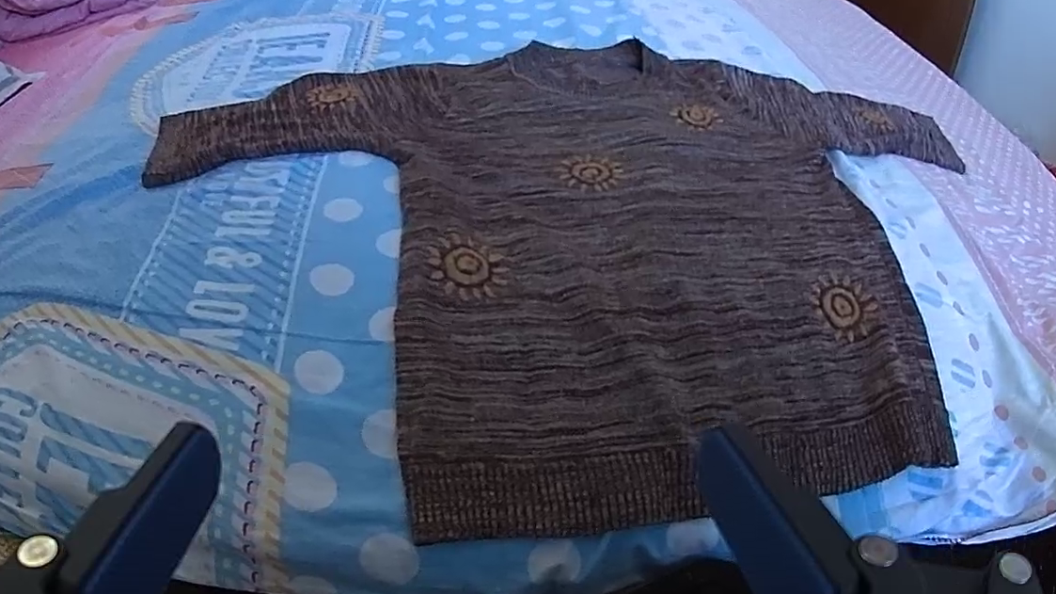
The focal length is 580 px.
For the brown knit sweater at <639, 255>, the stationary target, which direction must the sun motif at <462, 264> be moved horizontally in the image? Answer: Right.
Is the sun motif over 8 cm across? Answer: No.
